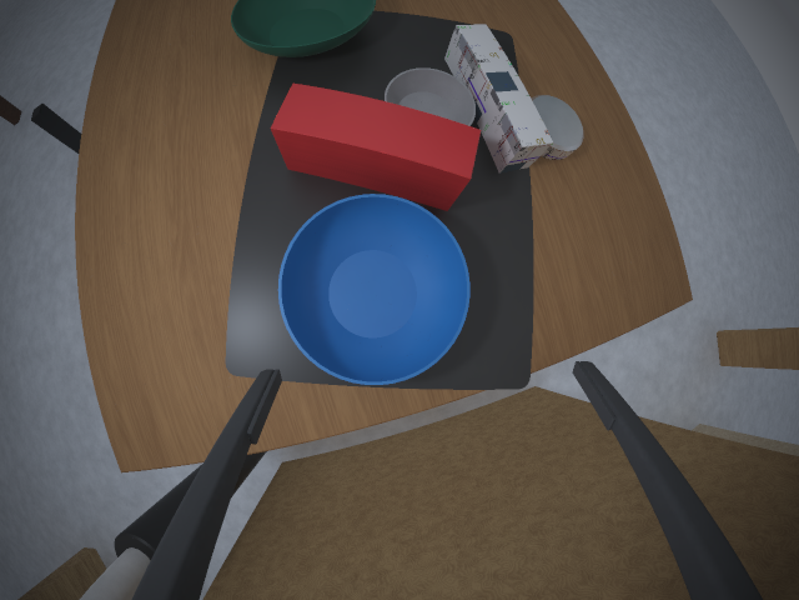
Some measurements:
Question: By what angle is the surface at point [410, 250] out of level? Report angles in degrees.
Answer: 41°

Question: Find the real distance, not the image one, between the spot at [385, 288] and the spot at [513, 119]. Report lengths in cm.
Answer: 22.4cm

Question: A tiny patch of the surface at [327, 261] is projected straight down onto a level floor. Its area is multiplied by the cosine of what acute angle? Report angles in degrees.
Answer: 40°

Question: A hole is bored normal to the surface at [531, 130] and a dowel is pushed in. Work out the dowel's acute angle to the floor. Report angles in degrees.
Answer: 90°

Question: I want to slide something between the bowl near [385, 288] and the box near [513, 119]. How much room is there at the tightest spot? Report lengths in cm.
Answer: 12.2cm

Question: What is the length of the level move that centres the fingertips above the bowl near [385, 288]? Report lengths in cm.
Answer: 5.3cm

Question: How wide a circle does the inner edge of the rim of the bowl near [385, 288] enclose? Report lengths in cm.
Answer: 16.0cm

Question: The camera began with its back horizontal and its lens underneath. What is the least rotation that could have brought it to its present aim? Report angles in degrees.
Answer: 8°

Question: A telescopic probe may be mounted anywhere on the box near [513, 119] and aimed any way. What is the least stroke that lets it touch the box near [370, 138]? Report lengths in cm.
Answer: 4.9cm

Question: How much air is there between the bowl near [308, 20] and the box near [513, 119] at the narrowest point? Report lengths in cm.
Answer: 10.3cm

